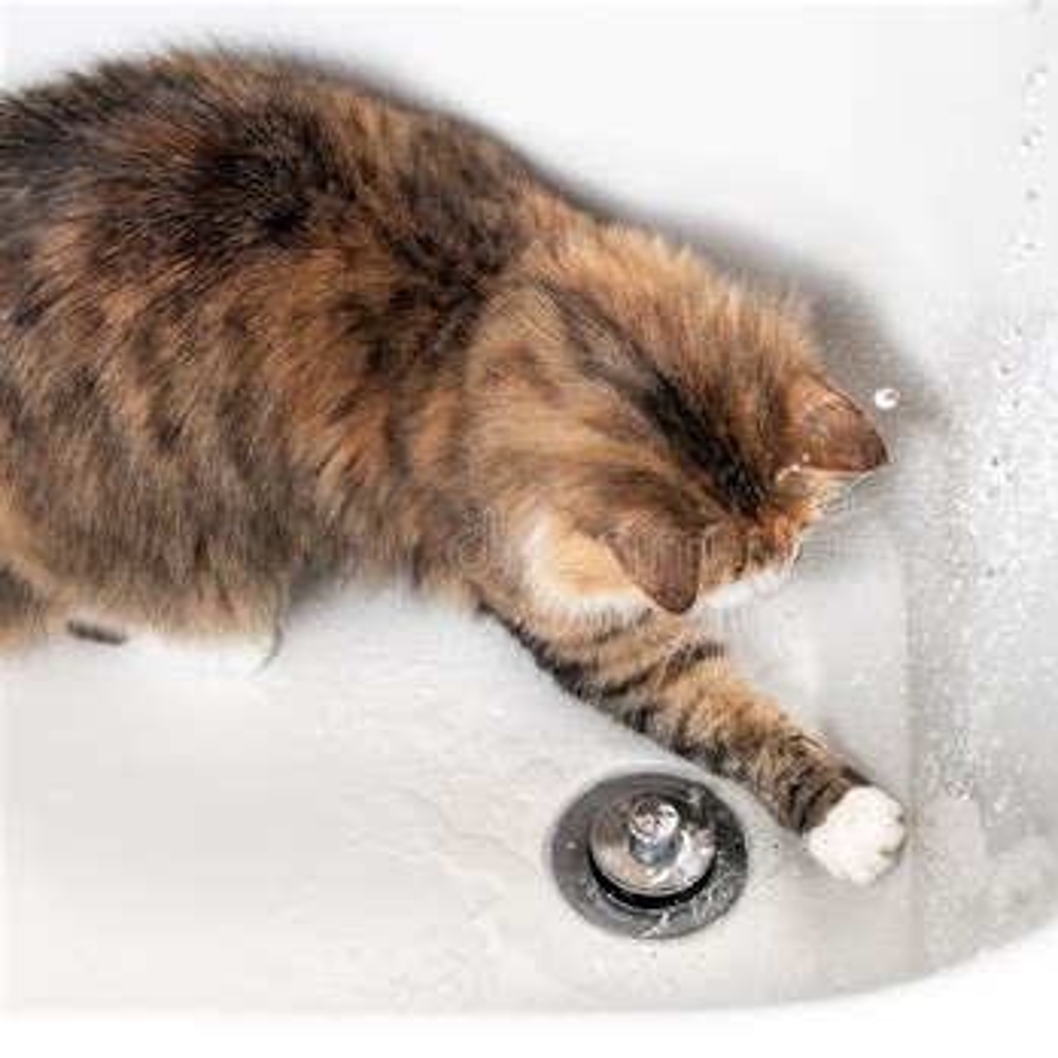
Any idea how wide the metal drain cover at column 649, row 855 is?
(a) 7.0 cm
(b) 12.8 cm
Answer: a
